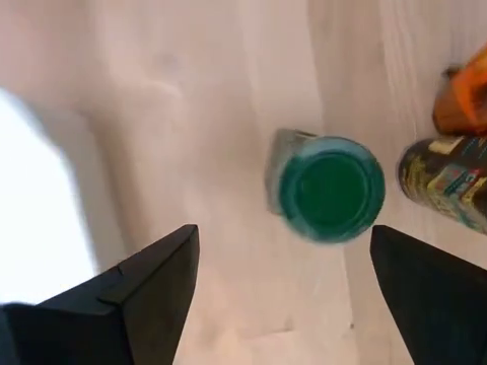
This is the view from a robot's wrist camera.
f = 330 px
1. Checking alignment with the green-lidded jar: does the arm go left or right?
right
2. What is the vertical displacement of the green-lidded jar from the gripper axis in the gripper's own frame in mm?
up: 9
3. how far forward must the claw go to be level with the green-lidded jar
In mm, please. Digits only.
25
